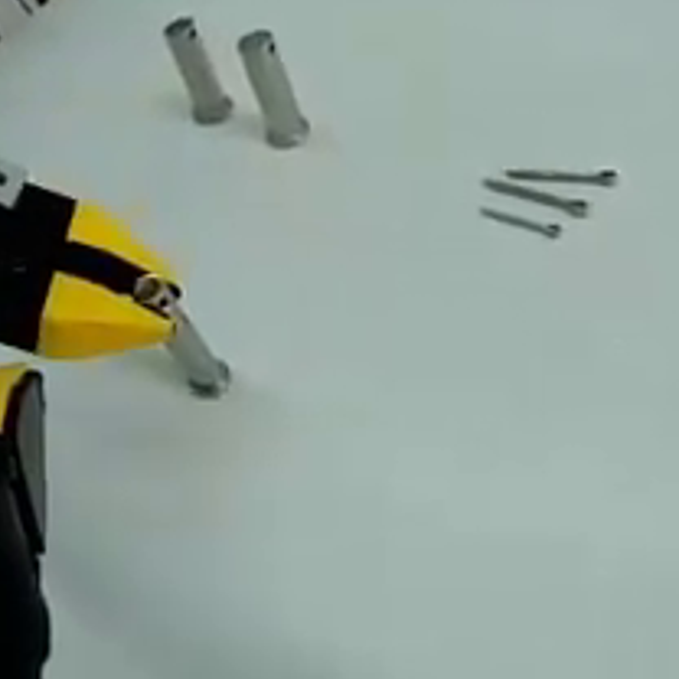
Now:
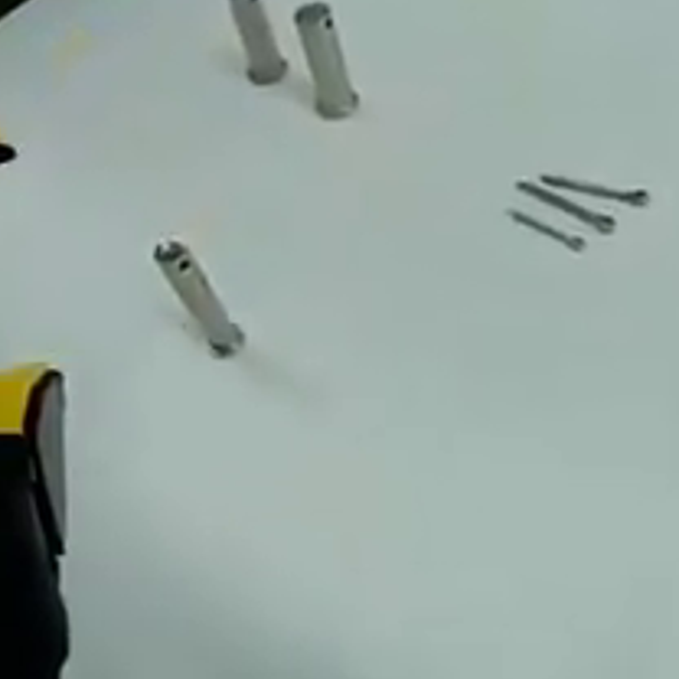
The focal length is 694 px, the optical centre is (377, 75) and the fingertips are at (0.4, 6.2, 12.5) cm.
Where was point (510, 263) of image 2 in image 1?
[485, 262]
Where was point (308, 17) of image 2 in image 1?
[251, 45]
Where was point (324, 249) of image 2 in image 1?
[298, 274]
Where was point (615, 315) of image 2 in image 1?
[596, 302]
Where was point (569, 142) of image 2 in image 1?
[523, 133]
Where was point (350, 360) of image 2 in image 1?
[342, 380]
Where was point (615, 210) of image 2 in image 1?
[586, 193]
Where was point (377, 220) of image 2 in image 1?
[346, 238]
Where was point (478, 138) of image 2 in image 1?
[435, 144]
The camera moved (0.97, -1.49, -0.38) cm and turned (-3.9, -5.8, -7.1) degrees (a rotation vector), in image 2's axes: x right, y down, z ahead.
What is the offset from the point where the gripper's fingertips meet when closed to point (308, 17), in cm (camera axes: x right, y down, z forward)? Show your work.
Same point in image 1: (251, 45)
Lens distortion: small
With the camera's turn undone = (251, 45) rotated by (3.9, 5.8, 7.1) degrees = (329, -13)
Disparity in y = -13 - 17 = -30 px
Pixels from centre = -13 - 75 = -88 px
Depth = (focal length * move down - pixels from centre * move ahead) / disparity = (694 * (-1.49) - (-88) * (-0.38)) / (-30) = (-1034.06 - 33.44) / (-30) = -1067.5 / (-30) = 35.6 cm
Right of the camera = (x - centre x) * depth / focal length = (308 - 377) * 35.6 / 694 = -3.5 cm
Down from the camera = (y - centre y) * depth / focal length = (17 - 75) * 35.6 / 694 = -3.0 cm
Offset = (right, down, depth) - fingertips = (-3.5, -3.0, 35.6) - (0.4, 6.2, 12.5) = (-3.9, -9.2, 23.1) cm
Between the fingers? no
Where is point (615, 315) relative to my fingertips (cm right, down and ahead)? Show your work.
Same point in image 1: (596, 302)
Lens distortion: too large to triangulate
Depth by eye ≈ 25.7 cm
Right of the camera ≈ 9.6 cm
Down from the camera ≈ 9.7 cm
Offset = (right, down, depth) - fingertips = (9.6, 9.7, 25.7) - (0.4, 6.2, 12.5) = (9.2, 3.5, 13.2) cm
Between the fingers? no
